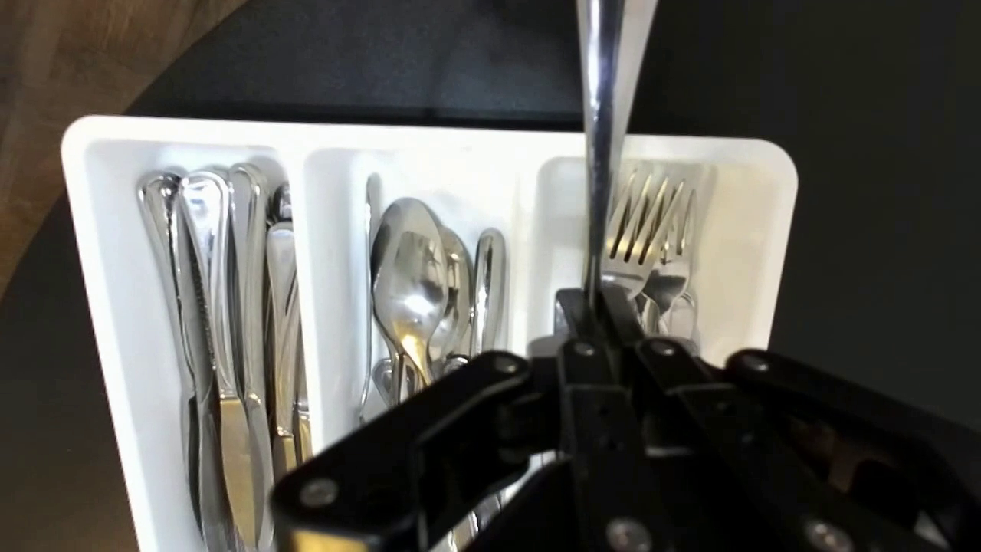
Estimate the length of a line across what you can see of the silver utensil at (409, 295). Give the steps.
Physical span ≈ 8.3 cm
Opposite edges: (407, 198), (411, 368)
Span in pixels = √((411 - 407)² + (368 - 198)²) = 170 px
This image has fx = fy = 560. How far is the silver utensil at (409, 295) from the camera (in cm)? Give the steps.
Depth = focal length · physical span / span in pixels = 560 · 8.3 / 170 = 27.3 cm
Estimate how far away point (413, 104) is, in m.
0.257
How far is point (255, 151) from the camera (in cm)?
26.1
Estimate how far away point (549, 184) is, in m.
0.256
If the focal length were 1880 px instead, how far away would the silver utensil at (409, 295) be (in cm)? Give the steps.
Depth = focal length · physical span / span in pixels = 1880 · 8.3 / 170 = 91.8 cm
